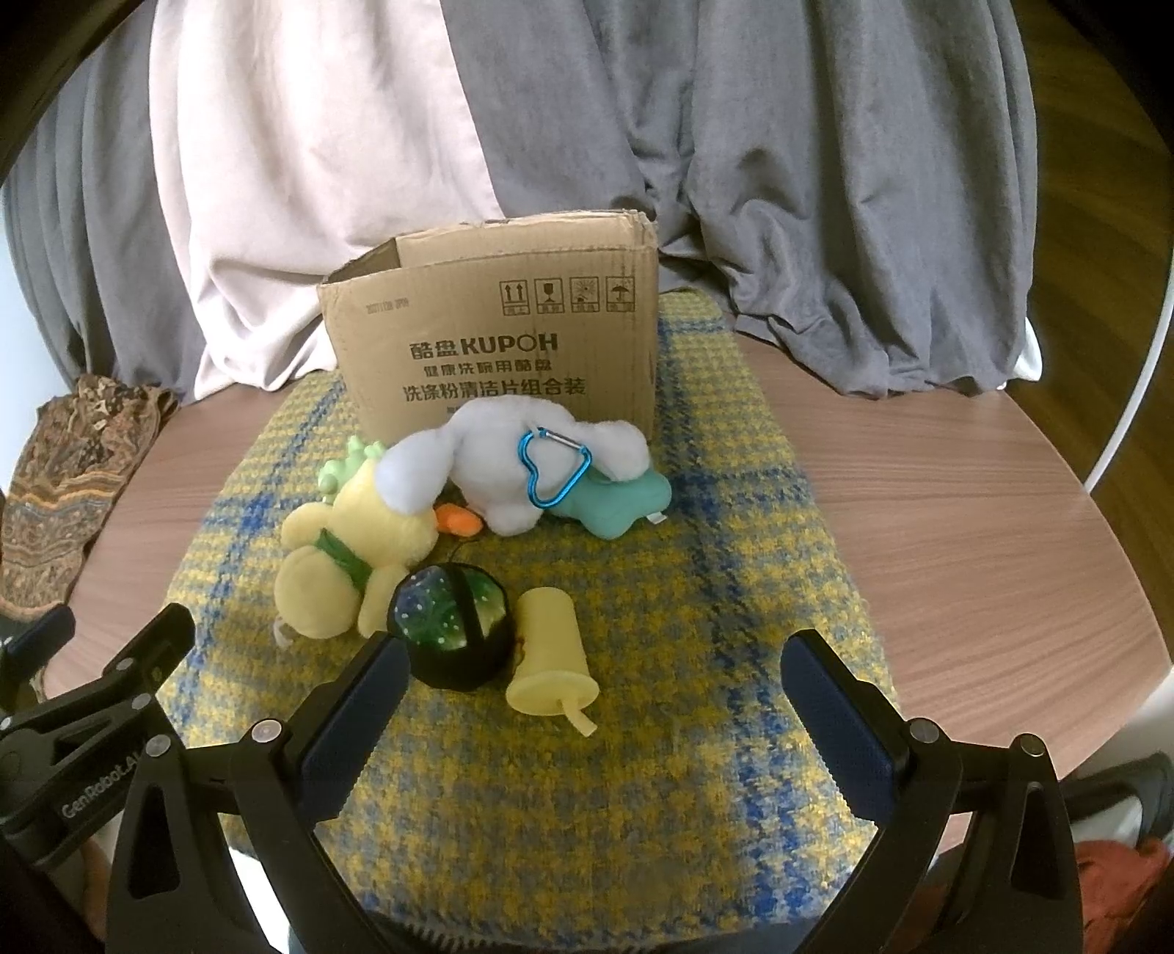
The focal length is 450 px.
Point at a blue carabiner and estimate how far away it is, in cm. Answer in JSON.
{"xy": [523, 455], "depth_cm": 22.7}
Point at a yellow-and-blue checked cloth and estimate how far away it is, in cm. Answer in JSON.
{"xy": [698, 816], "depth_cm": 16.4}
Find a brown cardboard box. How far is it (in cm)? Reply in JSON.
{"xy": [544, 306], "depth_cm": 25.9}
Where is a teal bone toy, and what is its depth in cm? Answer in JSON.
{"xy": [605, 505], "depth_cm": 27.1}
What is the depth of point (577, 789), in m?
0.18
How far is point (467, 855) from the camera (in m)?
0.15
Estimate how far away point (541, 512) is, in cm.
27.7
